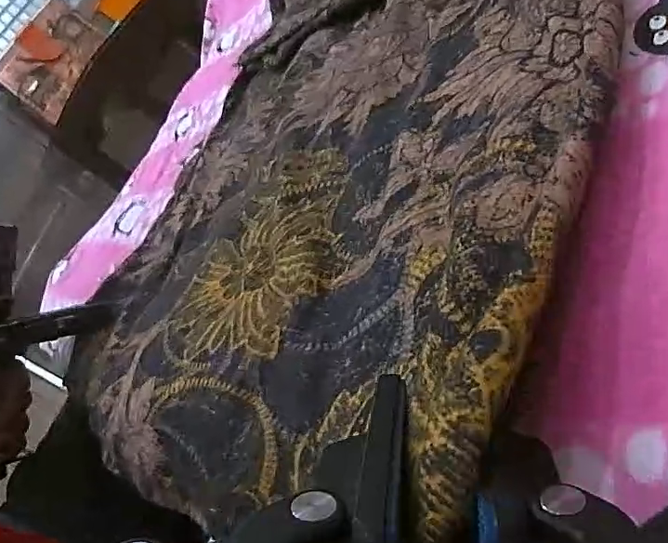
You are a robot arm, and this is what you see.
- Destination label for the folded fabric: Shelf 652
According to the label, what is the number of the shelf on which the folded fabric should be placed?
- Shelf 652
- Next, the distance between the point at x=152, y=45 and the surface at x=515, y=295. (Unit: cm)
- 185.1 centimetres
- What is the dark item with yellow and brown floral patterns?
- A piece of patterned fabric
- Measure how much further back the surface at x=221, y=82 is relative to the surface at x=515, y=295. (Unit: cm)
- 49.5 centimetres
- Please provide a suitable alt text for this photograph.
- A dark patterned fabric lies on a pink printed sheet, with black gripper parts in view.
- Say whether the point at x=152, y=45 sits closer to the lens than the surface at x=478, y=203 does.
- no
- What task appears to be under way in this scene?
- Handling or folding a piece of fabric
